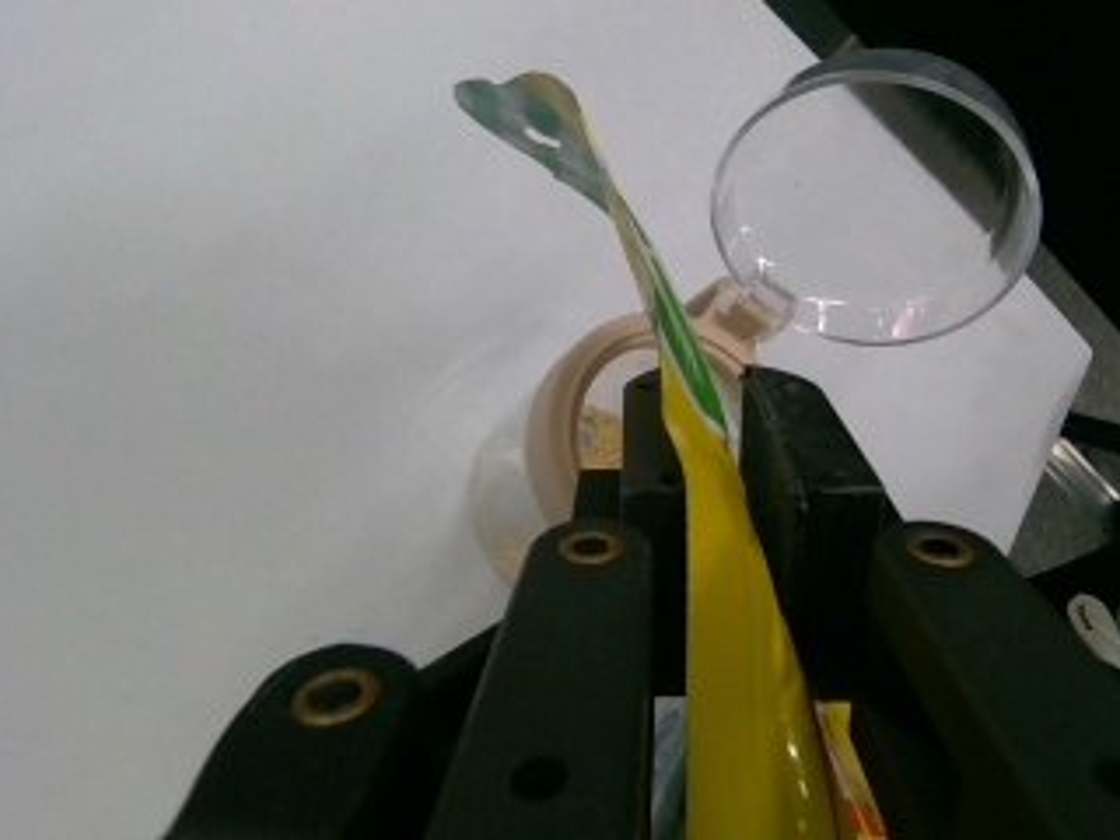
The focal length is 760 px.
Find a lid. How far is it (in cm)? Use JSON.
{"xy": [873, 183], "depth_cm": 19.2}
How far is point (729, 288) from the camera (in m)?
0.237
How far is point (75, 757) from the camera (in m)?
0.211
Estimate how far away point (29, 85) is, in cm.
25.1
